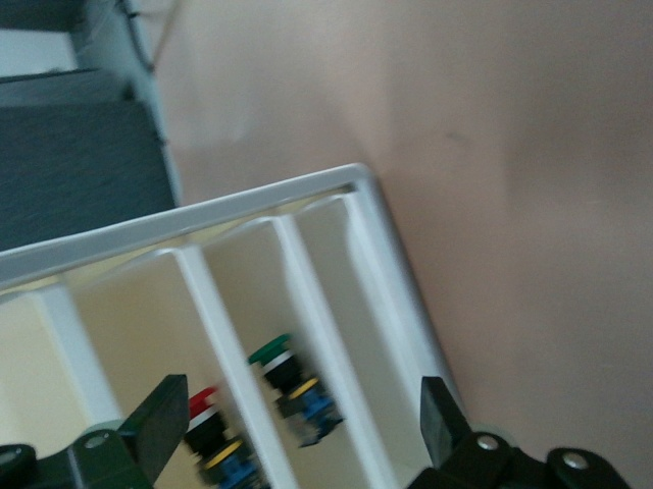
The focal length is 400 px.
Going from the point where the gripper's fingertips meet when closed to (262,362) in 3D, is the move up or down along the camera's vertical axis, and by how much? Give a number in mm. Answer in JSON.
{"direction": "down", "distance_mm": 22}

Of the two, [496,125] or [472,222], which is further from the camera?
[472,222]

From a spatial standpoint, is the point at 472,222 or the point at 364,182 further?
the point at 364,182

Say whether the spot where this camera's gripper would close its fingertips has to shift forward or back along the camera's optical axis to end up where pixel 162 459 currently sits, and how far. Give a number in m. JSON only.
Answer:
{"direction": "back", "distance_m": 0.036}

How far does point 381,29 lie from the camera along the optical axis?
26.8cm

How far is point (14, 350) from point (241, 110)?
0.315 metres

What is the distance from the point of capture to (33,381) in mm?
200

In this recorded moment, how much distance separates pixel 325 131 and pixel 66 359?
9.81 inches

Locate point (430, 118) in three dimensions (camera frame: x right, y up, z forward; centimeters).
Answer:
(6.6, 8.6, 26.0)

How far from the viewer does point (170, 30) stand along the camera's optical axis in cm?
49.9

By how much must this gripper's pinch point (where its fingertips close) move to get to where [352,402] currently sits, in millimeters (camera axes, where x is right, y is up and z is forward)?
(26, -42, 102)

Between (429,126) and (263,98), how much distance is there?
197mm

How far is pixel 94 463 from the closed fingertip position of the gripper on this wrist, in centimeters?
8.3

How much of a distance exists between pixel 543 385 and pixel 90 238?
27.8 cm

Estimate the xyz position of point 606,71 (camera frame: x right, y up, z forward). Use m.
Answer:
(0.129, 0.083, 0.183)

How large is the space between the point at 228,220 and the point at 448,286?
0.162 m

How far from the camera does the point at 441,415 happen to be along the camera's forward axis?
12.1 centimetres

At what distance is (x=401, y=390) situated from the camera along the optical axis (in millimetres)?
329

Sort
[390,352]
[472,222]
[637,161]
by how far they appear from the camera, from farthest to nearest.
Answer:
[390,352]
[472,222]
[637,161]

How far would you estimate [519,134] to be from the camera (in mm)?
220

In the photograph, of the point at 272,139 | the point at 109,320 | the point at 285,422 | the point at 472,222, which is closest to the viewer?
the point at 109,320

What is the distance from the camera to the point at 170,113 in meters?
0.572

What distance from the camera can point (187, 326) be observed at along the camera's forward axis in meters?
0.230

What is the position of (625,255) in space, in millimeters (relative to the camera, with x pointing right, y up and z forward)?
(150, -3, 198)

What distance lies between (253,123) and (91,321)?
0.919 feet

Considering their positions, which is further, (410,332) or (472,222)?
(410,332)

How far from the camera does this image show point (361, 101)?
0.981 ft
